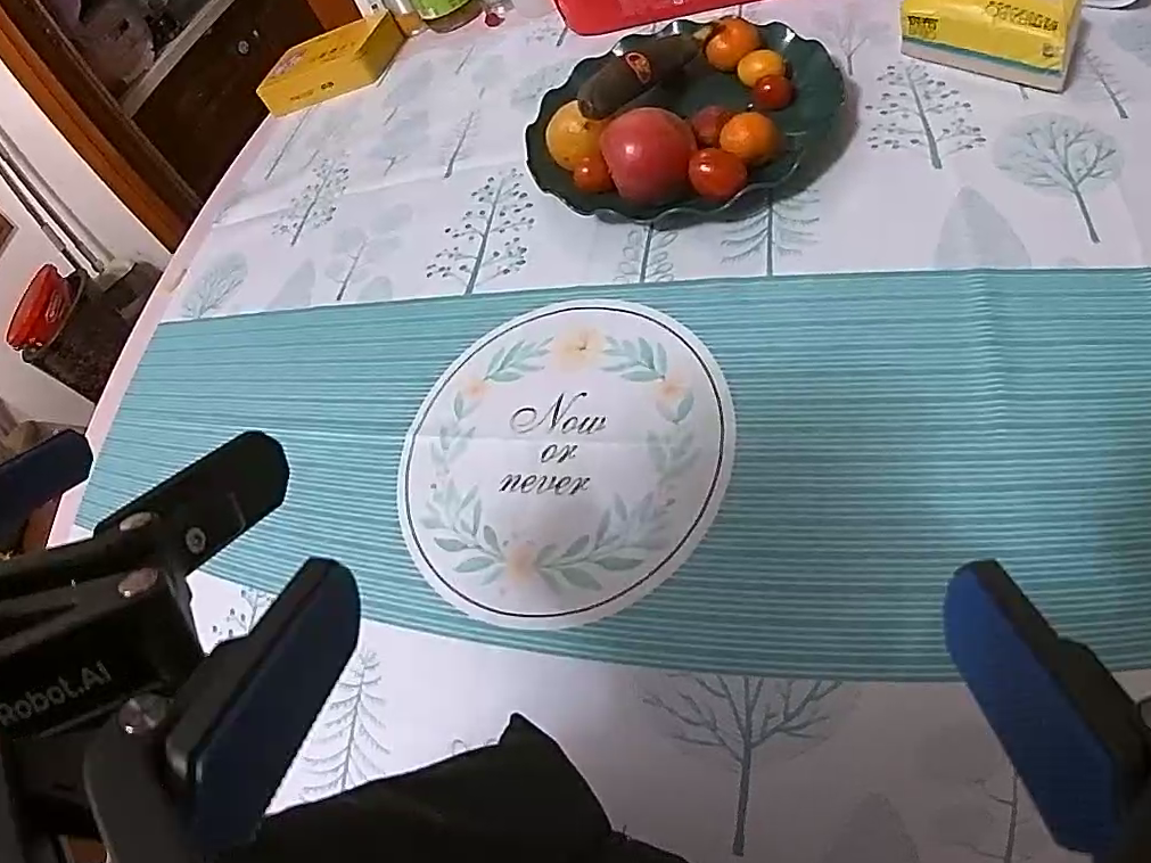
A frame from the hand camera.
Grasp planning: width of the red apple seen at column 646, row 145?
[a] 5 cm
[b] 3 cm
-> [a] 5 cm
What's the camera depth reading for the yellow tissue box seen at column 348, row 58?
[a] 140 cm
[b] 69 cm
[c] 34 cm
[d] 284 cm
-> [b] 69 cm
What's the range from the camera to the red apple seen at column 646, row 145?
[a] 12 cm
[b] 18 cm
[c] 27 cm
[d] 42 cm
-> [d] 42 cm
